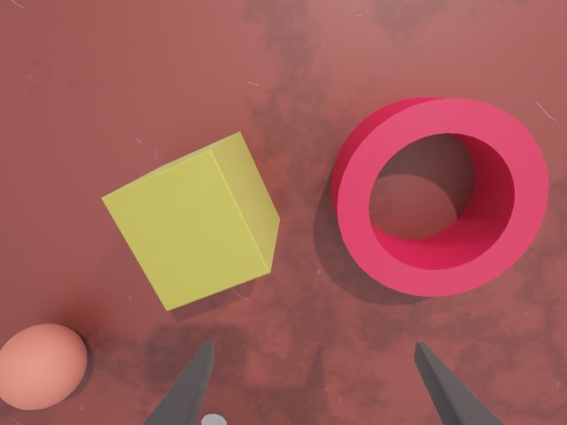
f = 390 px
<question>Find the difference in distance from the camera, the coin near (213,419) versus pixel (553,210).</question>
<answer>6.3 centimeters, approximately.</answer>
<question>Find the difference in distance from the camera, the ball near (39,367) versus the block near (198,222).</question>
<answer>7.3 centimeters, approximately.</answer>
<question>Find the difference in distance from the camera, pixel (325,260) versus pixel (263,42).</question>
<answer>4.0 centimeters, approximately.</answer>
<question>Find the difference in distance from the camera, pixel (295,235) versus pixel (454,57).</question>
<answer>3.8 centimeters, approximately.</answer>
